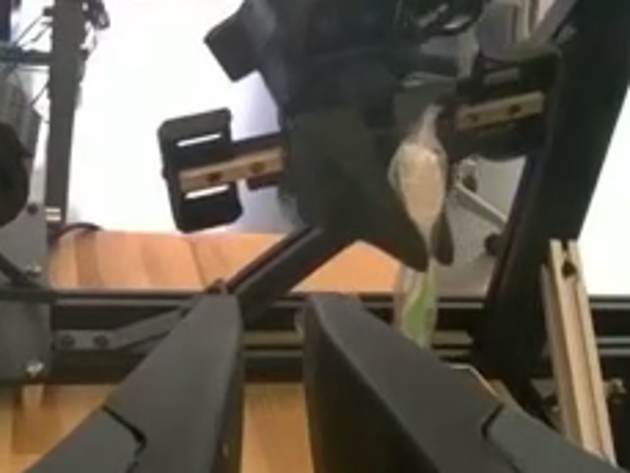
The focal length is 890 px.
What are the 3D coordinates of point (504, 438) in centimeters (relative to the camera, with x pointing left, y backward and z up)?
(-1.4, -7.2, -1.5)

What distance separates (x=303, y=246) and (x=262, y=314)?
3.30 inches

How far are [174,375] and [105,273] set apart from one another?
1.888 feet

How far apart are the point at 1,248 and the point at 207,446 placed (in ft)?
1.799

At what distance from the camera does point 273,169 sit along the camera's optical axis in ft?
1.322

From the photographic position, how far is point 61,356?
1.718 feet

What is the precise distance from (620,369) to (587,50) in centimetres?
23.5

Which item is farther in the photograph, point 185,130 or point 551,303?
point 551,303

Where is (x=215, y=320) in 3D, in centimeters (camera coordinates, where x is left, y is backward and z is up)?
(1.1, -9.7, -0.9)

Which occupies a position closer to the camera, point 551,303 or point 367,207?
point 367,207

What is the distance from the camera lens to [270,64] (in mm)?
430

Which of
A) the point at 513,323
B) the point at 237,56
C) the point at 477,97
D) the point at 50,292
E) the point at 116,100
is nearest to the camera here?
the point at 477,97

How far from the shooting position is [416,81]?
1.345 ft

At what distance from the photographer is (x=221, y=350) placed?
0.087m

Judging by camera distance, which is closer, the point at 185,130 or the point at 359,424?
the point at 359,424

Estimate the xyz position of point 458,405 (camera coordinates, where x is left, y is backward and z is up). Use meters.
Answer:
(-0.012, -0.078, -0.014)

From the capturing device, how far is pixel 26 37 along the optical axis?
2966 mm

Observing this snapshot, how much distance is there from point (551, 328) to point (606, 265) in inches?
85.22

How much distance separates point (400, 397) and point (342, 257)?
62.5 centimetres

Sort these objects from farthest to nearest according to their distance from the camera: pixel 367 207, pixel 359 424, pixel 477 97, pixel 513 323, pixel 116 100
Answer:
pixel 116 100, pixel 513 323, pixel 477 97, pixel 367 207, pixel 359 424

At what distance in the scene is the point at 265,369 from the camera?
0.567 metres

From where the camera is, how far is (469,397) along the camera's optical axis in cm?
7.9

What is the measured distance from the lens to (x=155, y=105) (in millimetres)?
3053
